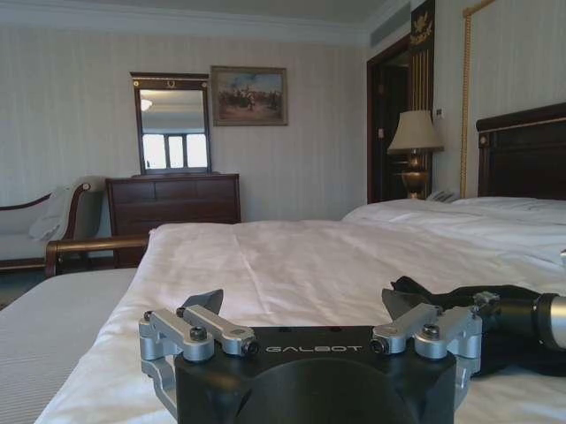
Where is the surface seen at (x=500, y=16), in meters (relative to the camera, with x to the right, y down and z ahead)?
(1.395, -1.300, 2.236)

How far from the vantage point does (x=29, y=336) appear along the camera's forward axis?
979mm

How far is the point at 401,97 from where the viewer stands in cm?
382.8

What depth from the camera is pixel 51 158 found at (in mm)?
3301

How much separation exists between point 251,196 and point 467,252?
2932mm

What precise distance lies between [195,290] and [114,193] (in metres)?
2.632

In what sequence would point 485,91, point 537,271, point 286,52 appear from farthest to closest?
point 286,52, point 485,91, point 537,271

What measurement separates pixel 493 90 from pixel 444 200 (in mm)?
792

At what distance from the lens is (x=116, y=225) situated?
3.047m

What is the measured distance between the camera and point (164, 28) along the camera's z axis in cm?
341.8

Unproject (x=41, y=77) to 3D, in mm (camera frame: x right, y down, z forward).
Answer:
(-2269, -1301, 3205)

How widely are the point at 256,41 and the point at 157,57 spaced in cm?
102.9

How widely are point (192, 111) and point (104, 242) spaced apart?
2218 millimetres

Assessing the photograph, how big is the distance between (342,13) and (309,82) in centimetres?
74.9

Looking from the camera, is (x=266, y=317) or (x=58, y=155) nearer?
(x=266, y=317)

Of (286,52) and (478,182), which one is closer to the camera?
(478,182)

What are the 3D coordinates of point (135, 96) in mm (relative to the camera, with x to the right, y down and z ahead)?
(-1450, -1168, 3358)

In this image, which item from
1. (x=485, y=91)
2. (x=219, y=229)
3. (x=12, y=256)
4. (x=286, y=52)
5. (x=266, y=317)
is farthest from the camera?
(x=286, y=52)

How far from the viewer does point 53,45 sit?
10.507ft

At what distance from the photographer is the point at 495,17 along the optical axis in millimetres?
2273

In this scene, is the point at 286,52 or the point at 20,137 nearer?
the point at 20,137

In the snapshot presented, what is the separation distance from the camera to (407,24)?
3193 millimetres

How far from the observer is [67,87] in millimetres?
3270
